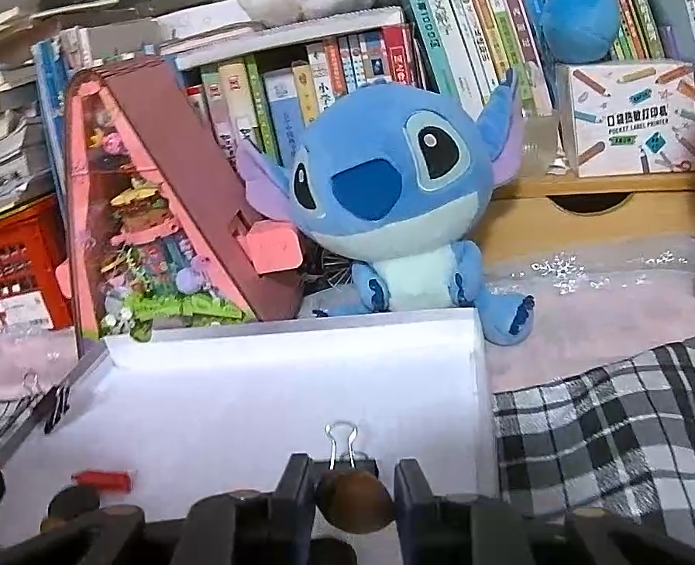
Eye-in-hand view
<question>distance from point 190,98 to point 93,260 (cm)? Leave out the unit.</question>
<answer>17</answer>
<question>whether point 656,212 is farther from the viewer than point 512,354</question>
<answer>Yes</answer>
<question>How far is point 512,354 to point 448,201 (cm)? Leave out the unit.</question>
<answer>11</answer>
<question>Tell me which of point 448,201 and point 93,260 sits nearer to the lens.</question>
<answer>point 448,201</answer>
